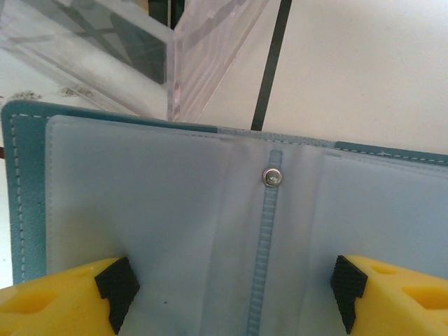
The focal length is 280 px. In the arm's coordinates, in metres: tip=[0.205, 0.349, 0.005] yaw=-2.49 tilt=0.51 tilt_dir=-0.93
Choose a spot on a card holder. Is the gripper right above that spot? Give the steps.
Card holder: at (175, 231)
Spot straight below the gripper: (229, 271)
Error right in the picture ≈ -0.018 m
Error up in the picture ≈ 0.015 m
Picture right, in the arm's axes = (cos(yaw), sin(yaw)) = (cos(-2.49), sin(-2.49)) = (-0.795, -0.606)
Picture up, in the arm's axes = (-sin(yaw), cos(yaw)) = (0.606, -0.795)
Move = error right · picture right + error up · picture up = -0.018 · (-0.795, -0.606) + 0.015 · (0.606, -0.795) = (0.023, -0.001) m
Goal = tip + move = (0.205, 0.349) + (0.023, -0.001) = (0.228, 0.348) m
Distance to move = √(0.023² + (-0.001)²) = 0.023 m
Lined up (within 0.02 m)? 0.023 ≥ 0.02, so no
